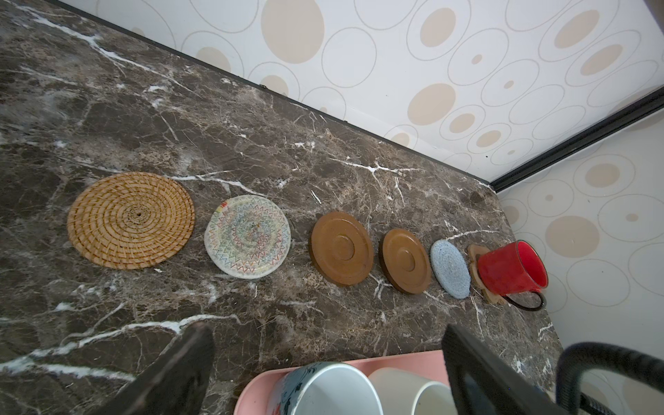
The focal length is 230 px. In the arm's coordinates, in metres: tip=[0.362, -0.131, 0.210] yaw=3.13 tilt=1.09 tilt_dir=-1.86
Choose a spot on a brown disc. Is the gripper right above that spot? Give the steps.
Brown disc: pixel (340, 242)
Spot straight below the gripper: (237, 357)
Error right in the image: about 0.123 m
Error up in the image: about 0.142 m
Image right, in the arm's axes = (cos(yaw), sin(yaw)) = (cos(3.13), sin(3.13)) = (-1.000, 0.012)
Image up, in the arm's axes = (-sin(yaw), cos(yaw)) = (-0.012, -1.000)
Move = error right * image right + error up * image up = 0.123 * (-1.000, 0.012) + 0.142 * (-0.012, -1.000) = (-0.125, -0.141) m
New position = tip + move = (0.362, -0.131) + (-0.125, -0.141) = (0.237, -0.272) m
Distance to move = sqrt((-0.125)^2 + (-0.141)^2) = 0.188 m
Lined up (within 0.02 m)? 0.188 >= 0.02, so no
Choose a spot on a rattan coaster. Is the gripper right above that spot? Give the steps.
Rattan coaster: pixel (130, 221)
Spot straight below the gripper: (237, 357)
Error right in the image: about -0.132 m
Error up in the image: about 0.114 m
Image right, in the arm's axes = (cos(yaw), sin(yaw)) = (cos(3.13), sin(3.13)) = (-1.000, 0.012)
Image up, in the arm's axes = (-sin(yaw), cos(yaw)) = (-0.012, -1.000)
Move = error right * image right + error up * image up = -0.132 * (-1.000, 0.012) + 0.114 * (-0.012, -1.000) = (0.131, -0.116) m
New position = tip + move = (0.362, -0.131) + (0.131, -0.116) = (0.493, -0.247) m
Distance to move = sqrt(0.131^2 + (-0.116)^2) = 0.175 m
Lined up (within 0.02 m)? 0.175 >= 0.02, so no
